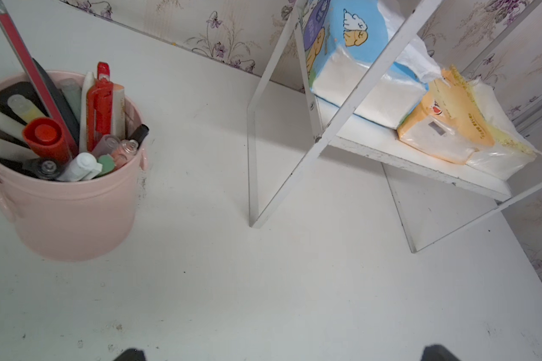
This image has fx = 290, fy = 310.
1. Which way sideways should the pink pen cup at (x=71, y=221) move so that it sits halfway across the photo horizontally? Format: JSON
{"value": "right"}
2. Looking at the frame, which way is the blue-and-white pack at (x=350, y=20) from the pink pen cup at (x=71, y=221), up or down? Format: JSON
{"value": "up"}
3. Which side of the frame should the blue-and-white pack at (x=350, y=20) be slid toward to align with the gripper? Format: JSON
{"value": "left"}
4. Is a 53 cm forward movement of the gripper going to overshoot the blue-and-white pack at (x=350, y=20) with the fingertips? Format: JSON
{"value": true}
